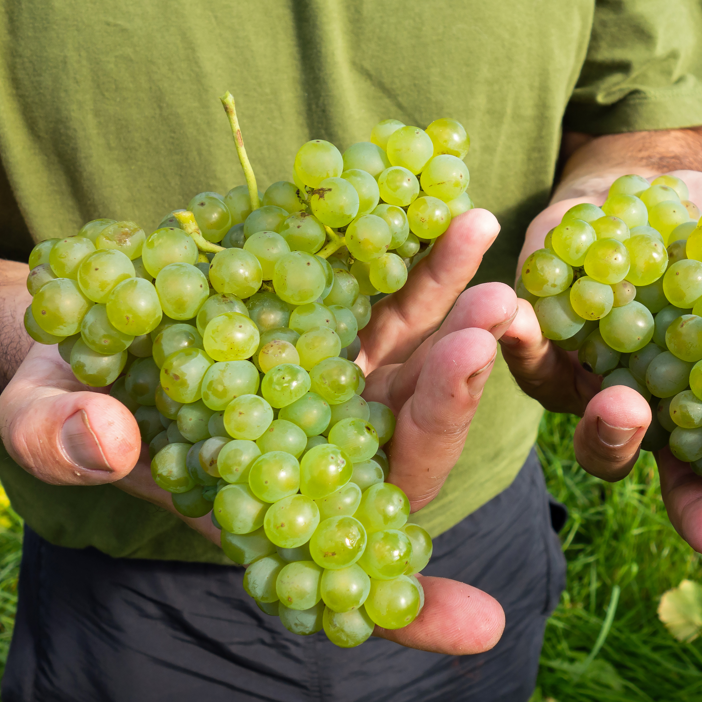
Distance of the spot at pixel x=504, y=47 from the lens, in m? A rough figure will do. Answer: 0.44 metres
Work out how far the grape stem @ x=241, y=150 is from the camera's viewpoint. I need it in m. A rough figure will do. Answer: 0.33 metres
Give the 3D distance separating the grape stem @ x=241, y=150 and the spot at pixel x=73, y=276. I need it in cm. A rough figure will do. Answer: 7 centimetres
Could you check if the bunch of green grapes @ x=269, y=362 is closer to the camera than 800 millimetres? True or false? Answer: true
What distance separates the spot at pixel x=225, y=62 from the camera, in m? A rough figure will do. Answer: 0.41 metres
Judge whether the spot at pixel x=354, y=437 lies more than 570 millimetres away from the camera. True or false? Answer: false
